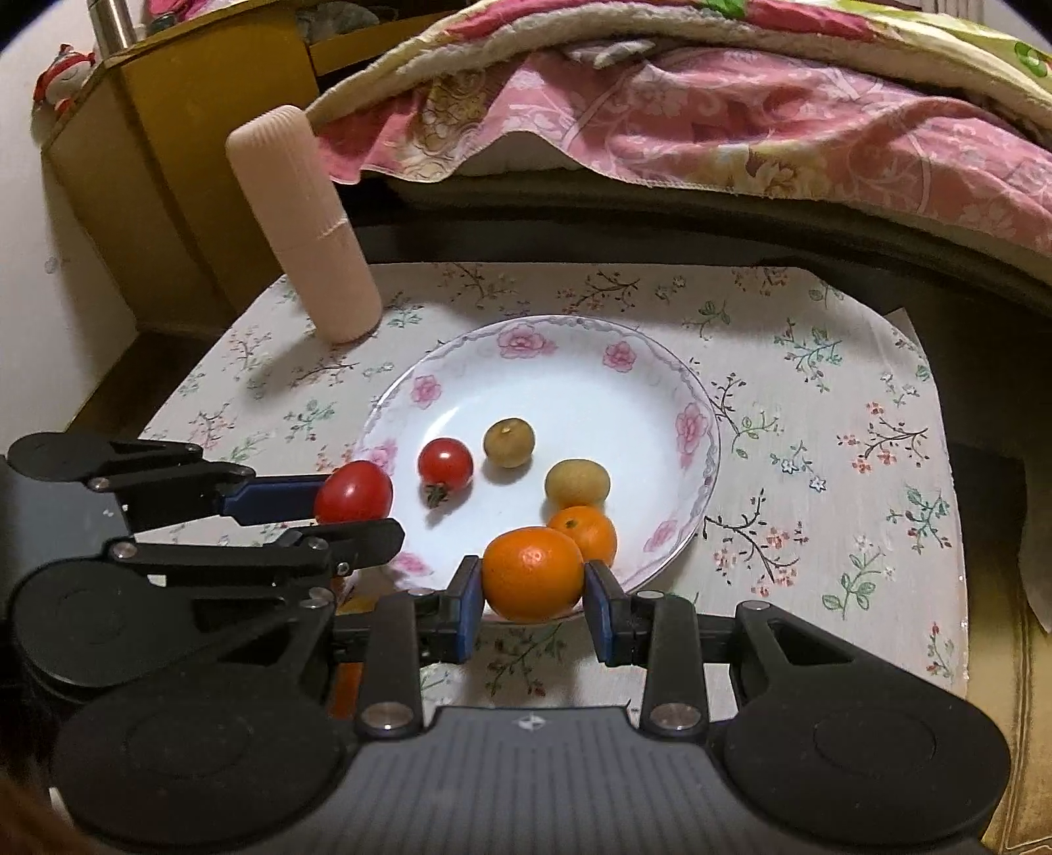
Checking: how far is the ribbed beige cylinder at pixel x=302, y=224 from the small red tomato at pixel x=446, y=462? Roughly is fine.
19 cm

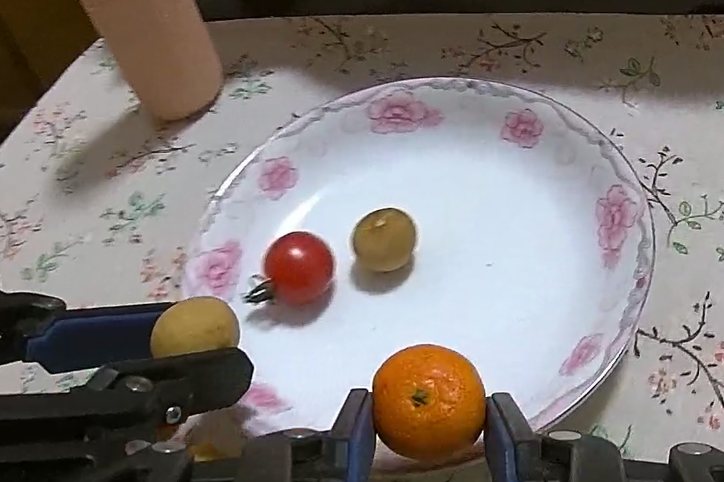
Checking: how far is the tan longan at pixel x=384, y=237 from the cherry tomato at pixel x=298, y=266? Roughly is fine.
3 cm

